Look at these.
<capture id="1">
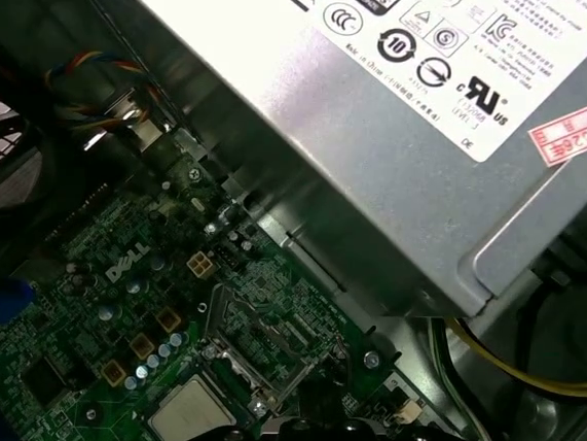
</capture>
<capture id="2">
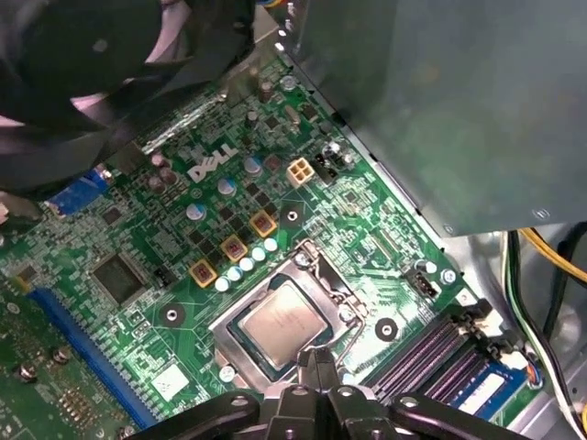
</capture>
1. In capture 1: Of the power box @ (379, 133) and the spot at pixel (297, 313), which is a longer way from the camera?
spot at pixel (297, 313)
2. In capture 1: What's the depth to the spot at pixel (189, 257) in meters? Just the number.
0.212
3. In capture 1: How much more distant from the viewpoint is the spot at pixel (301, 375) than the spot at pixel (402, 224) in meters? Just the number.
0.129
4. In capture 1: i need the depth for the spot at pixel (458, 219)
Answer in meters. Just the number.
0.065
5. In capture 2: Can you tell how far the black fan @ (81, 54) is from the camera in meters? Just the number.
0.083
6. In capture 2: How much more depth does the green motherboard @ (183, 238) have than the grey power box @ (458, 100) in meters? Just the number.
0.053
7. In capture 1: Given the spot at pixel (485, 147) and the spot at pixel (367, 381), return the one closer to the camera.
spot at pixel (485, 147)
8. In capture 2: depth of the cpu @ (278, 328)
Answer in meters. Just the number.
0.173
